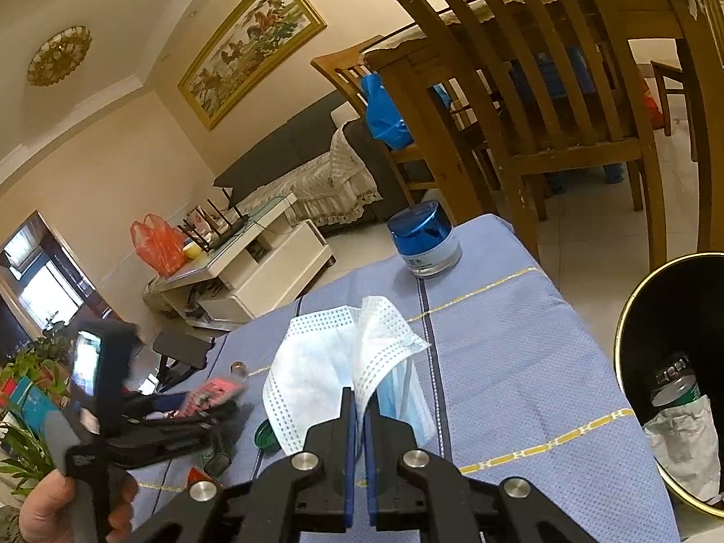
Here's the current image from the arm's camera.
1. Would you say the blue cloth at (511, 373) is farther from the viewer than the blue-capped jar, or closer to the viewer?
Closer
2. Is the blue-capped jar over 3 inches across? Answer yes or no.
No
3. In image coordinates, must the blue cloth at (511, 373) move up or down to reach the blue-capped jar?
Up
